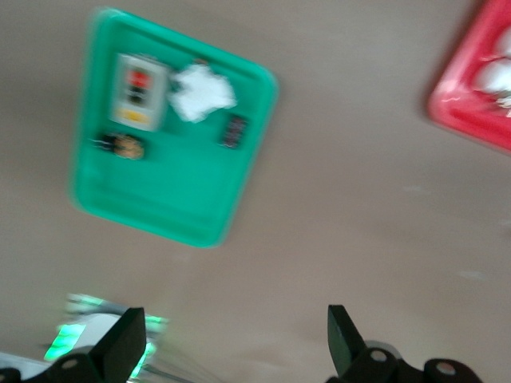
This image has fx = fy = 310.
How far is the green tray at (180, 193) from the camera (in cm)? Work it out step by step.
Real span ≈ 32.8 cm
Opposite edges: (127, 224), (191, 38)
Apparent span = √((191 − 127)² + (224 − 38)²) = 197 px
Distance from the camera = focal length × real span ÷ apparent span = 310 × 32.8 ÷ 197 = 51.6 cm
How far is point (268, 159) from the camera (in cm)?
52.2
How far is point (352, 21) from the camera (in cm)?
43.1
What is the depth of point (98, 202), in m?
0.548
